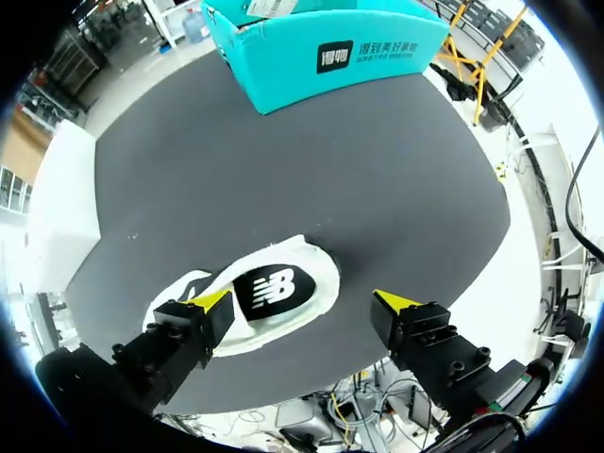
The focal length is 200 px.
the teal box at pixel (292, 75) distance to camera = 219 mm.
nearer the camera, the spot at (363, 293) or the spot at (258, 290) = The spot at (258, 290).
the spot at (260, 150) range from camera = 268 mm.
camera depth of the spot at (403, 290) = 243 mm.
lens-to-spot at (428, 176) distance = 266 mm.
